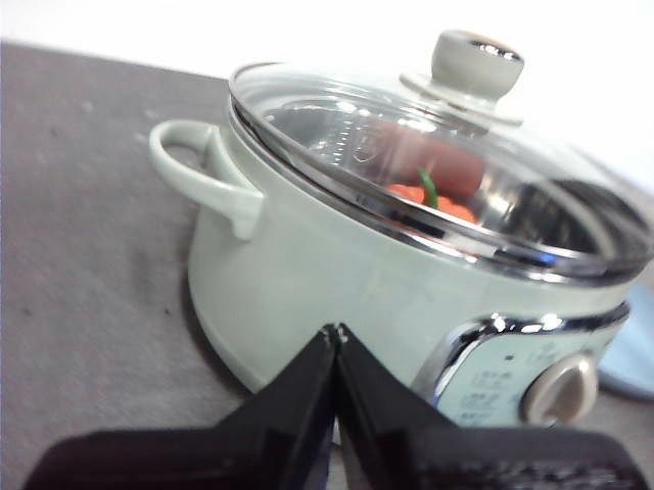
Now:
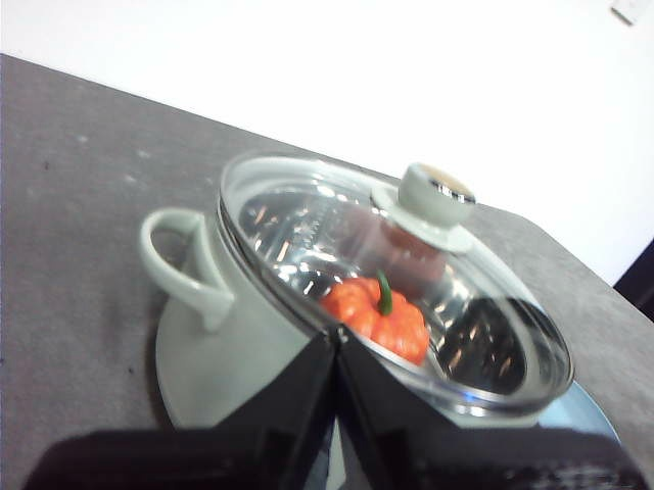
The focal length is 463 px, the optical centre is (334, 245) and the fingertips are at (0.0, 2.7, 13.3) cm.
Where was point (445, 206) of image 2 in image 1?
[491, 66]
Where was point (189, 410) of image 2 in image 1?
[235, 336]
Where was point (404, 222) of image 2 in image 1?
[440, 103]
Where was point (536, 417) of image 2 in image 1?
[622, 289]
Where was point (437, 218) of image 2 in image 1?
[482, 85]
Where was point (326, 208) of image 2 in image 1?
[349, 126]
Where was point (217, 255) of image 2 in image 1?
[238, 157]
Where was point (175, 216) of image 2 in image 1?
[186, 129]
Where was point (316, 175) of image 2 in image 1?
[333, 88]
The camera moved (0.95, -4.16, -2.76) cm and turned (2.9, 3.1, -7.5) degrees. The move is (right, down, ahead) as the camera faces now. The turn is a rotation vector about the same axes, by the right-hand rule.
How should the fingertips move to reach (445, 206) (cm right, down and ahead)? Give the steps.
In image 1: (491, 66)
Lens distortion: small
Without the rotation = (491, 66) rotated by (-2.9, -3.1, 7.5) degrees = (481, 115)
Disparity in y = 115 - 206 = -91 px
Pixels from centre = 115 - 245 = -130 px
Depth = (focal length × move down - pixels from centre × move ahead) / disparity = (463 × (-4.16) - (-130) × (-2.76)) / (-91) = (-1926.08 - 358.8) / (-91) = -2284.88 / (-91) = 25.1 cm
Right of the camera = (x - centre x) × depth / focal length = (445 - 334) × 25.1 / 463 = 6.0 cm
Down from the camera = (y - centre y) × depth / focal length = (206 - 245) × 25.1 / 463 = -2.1 cm
From the fingertips = (right, down, depth) - fingertips = (6.0, -2.1, 25.1) - (0.0, 2.7, 13.3) = (6.0, -4.8, 11.8) cm
Would the fingertips close on that exact spot? no
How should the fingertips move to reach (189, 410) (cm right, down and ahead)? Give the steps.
In image 1: (235, 336)
Lens distortion: small
Without the rotation = (235, 336) rotated by (-2.9, -3.1, 7.5) degrees = (194, 346)
Disparity in y = 346 - 410 = -64 px
Pixels from centre = 346 - 245 = 101 px
Depth = (focal length × move down - pixels from centre × move ahead) / disparity = (463 × (-4.16) - 101 × (-2.76)) / (-64) = (-1926.08 - (-278.76)) / (-64) = -1647.32 / (-64) = 25.7 cm
Right of the camera = (x - centre x) × depth / focal length = (189 - 334) × 25.7 / 463 = -8.0 cm
Down from the camera = (y - centre y) × depth / focal length = (410 - 245) × 25.7 / 463 = 9.2 cm
From the fingertips = (right, down, depth) - fingertips = (-8.0, 9.2, 25.7) - (0.0, 2.7, 13.3) = (-8.0, 6.5, 12.4) cm
Would the fingertips close on that exact spot? no
